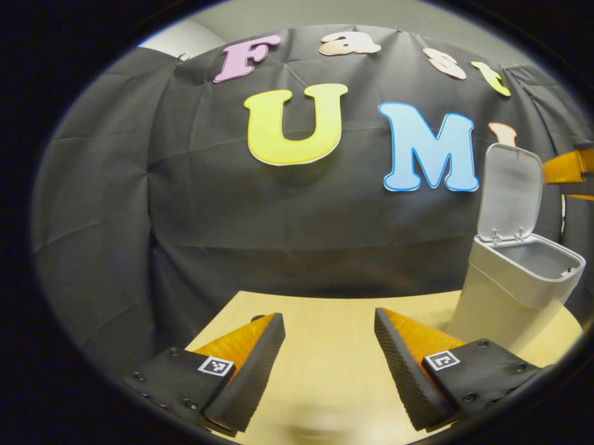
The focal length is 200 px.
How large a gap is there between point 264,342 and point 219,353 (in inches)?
1.13

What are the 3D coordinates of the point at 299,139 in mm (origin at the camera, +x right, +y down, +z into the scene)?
(2, -288, 557)

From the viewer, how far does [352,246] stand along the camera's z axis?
22.75 inches

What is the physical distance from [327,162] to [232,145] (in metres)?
0.330

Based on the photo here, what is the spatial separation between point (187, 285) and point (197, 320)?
25.0cm

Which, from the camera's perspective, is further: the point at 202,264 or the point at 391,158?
the point at 202,264

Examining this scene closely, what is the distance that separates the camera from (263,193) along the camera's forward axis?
0.611 metres

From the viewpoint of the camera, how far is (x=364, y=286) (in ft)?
1.946

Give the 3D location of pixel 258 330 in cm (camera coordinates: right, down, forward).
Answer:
(-2.7, 7.9, 10.8)

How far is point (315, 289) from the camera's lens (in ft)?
2.079

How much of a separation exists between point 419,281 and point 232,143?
829 mm

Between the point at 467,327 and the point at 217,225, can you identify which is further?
the point at 217,225

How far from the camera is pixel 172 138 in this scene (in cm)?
66.2

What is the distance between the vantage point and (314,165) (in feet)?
1.840

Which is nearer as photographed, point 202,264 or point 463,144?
point 463,144

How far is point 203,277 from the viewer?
2.424ft

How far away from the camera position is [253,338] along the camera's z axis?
0.321 feet
